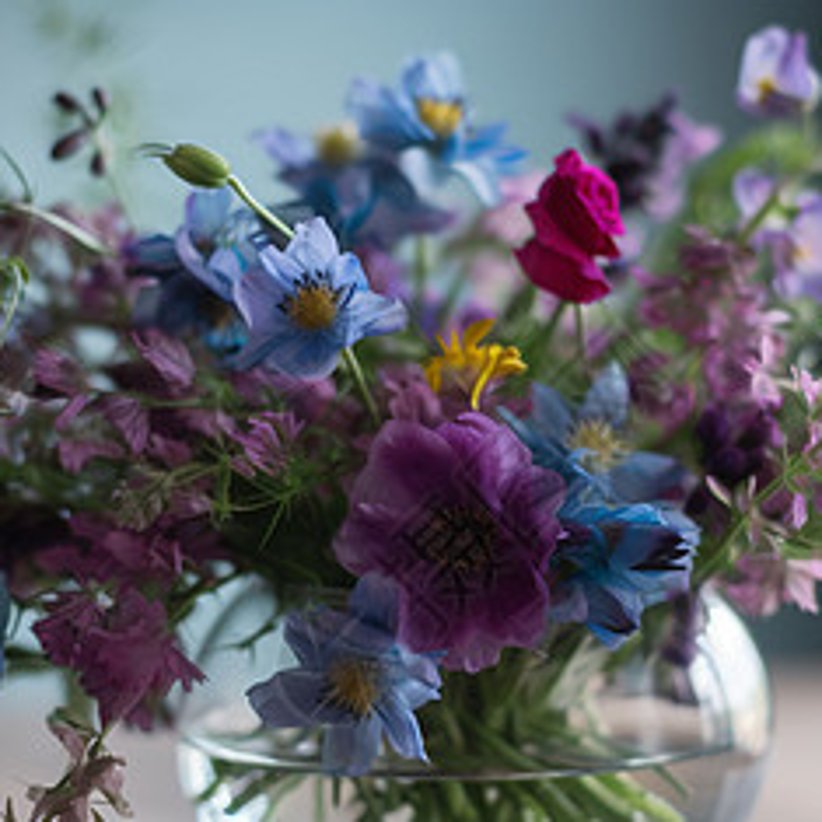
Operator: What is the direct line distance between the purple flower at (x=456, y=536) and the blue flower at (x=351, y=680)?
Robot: 47 millimeters
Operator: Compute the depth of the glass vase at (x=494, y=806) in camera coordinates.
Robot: 839 millimeters
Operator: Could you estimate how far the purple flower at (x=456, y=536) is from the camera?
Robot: 742 millimeters
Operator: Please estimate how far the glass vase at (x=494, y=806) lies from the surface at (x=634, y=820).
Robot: 43 millimeters
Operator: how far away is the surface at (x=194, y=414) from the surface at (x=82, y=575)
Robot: 54 millimeters
